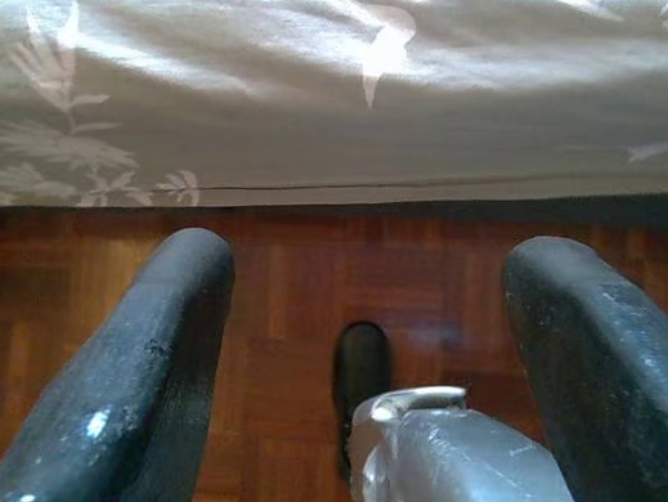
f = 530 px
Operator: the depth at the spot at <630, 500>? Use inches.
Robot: I'd estimate 2.5 inches.
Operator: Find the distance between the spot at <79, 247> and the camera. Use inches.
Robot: Close to 26.6 inches.
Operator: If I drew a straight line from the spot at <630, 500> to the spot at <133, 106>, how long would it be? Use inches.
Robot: About 12.3 inches apart.
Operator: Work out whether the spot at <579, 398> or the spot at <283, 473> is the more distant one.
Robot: The spot at <283, 473>, it's more distant.
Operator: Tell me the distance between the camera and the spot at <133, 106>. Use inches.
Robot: It's 12.1 inches away.
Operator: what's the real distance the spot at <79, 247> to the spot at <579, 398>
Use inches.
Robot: Best guess: 27.8 inches.
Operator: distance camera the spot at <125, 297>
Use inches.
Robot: Estimated at 2.9 inches.
